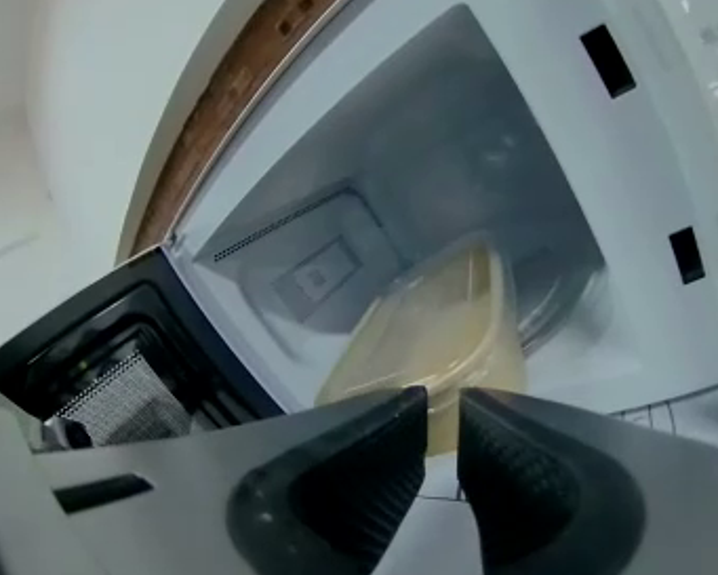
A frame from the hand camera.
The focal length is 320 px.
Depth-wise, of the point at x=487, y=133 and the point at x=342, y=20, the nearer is the point at x=342, y=20.
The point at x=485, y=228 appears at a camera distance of 38.0 cm.
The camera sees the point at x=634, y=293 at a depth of 9.8 cm.
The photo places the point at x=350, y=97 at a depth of 12.3 cm.
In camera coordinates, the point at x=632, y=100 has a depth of 6.5 cm.
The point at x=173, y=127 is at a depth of 82.7 cm.
